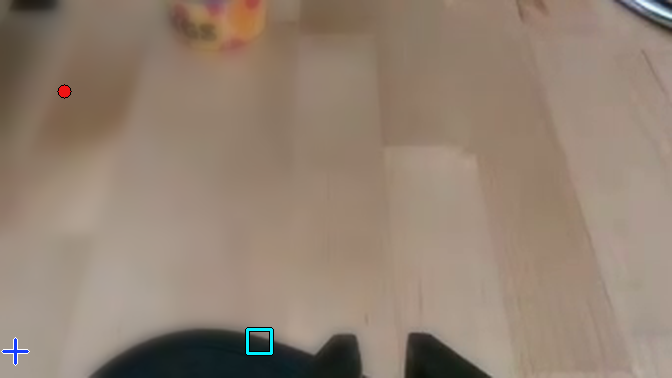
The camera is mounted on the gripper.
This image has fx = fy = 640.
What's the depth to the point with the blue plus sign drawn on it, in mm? approximately 258 millimeters
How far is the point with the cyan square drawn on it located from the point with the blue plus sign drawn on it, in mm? approximately 105 millimeters
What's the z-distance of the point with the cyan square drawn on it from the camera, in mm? approximately 250 millimeters
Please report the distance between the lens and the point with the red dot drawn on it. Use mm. approximately 372 millimeters
